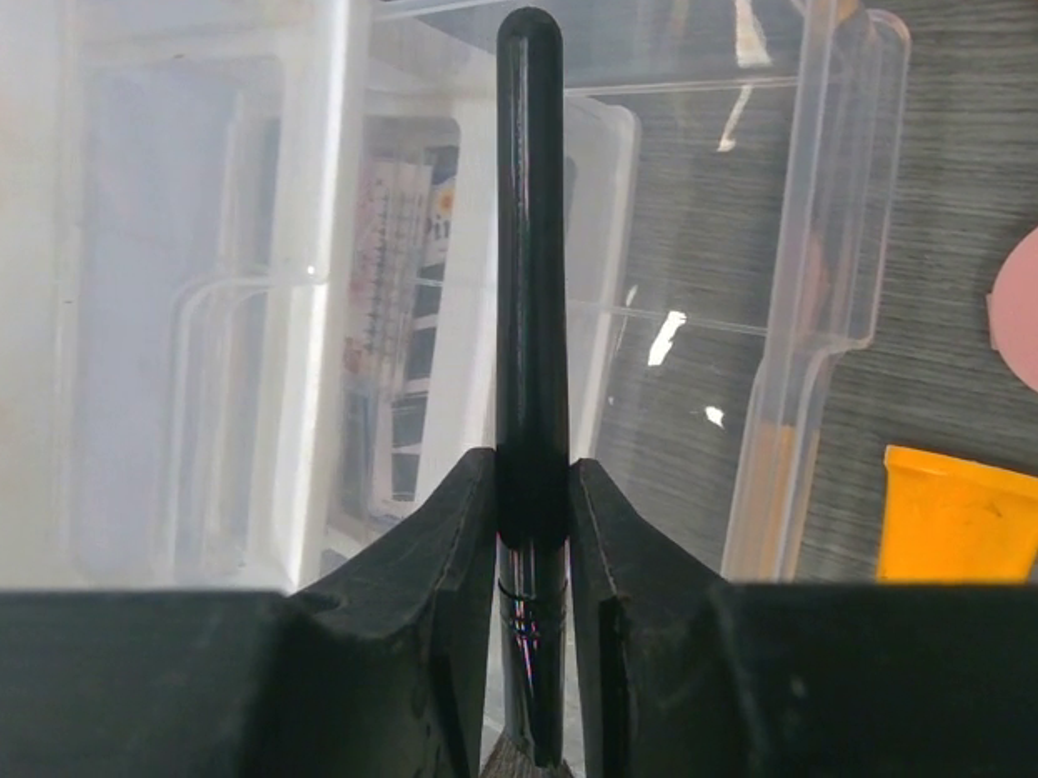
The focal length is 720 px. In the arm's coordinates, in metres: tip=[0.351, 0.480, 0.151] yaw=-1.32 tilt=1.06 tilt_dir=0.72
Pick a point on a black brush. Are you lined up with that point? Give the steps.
Black brush: pixel (528, 229)
Going straight down, the gripper lands at: (771, 442)
Gap right in the picture: about 0.017 m (measured parallel to the ground, though from here the point appears left of the landing spot)
Gap up in the picture: about 0.044 m
Picture right, in the arm's axes = (cos(yaw), sin(yaw)) = (cos(-1.32), sin(-1.32)) = (0.248, -0.969)
Picture up, in the arm's axes = (-sin(yaw), cos(yaw)) = (0.969, 0.248)
Move = gap right * picture right + gap up * picture up = 0.017 * (0.248, -0.969) + 0.044 * (0.969, 0.248) = (0.047, -0.006) m
New position = tip + move = (0.351, 0.480) + (0.047, -0.006) = (0.398, 0.474) m
Distance to move = sqrt(0.047^2 + (-0.006)^2) = 0.047 m
Lined up (within 0.02 m)? 0.047 >= 0.02, so no
